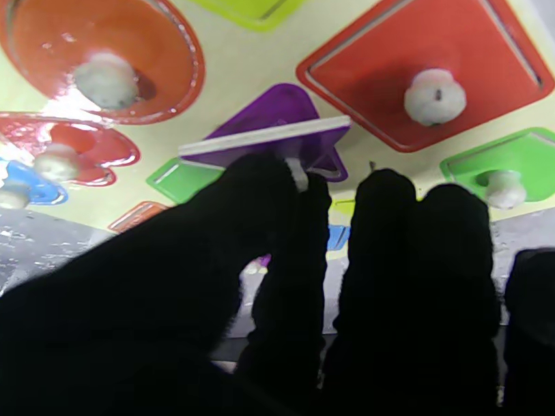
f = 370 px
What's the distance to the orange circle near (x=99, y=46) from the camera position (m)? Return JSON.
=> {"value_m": 0.100}
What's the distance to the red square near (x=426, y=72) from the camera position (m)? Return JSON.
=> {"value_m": 0.087}
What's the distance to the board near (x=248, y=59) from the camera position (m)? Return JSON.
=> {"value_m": 0.096}
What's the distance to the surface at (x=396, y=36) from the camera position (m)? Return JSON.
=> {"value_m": 0.082}
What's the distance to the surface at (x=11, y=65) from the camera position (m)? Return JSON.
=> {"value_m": 0.113}
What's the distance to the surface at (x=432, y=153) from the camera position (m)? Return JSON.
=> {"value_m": 0.117}
